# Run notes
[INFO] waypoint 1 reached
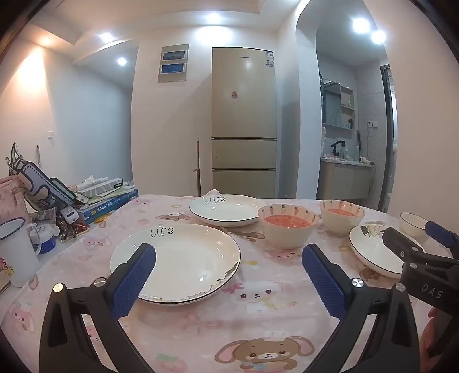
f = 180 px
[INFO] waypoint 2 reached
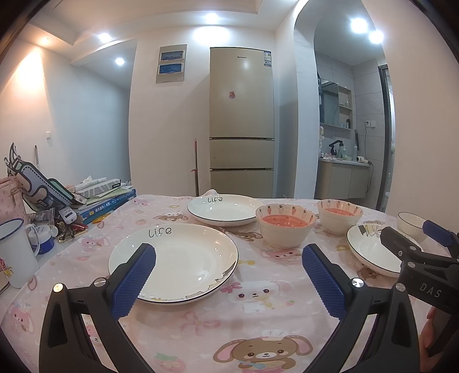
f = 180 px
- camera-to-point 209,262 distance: 0.9 ft.
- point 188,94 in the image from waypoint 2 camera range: 5.3 ft.
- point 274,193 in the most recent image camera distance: 6.5 ft.
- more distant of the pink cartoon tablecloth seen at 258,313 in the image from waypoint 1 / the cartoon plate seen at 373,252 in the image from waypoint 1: The cartoon plate.
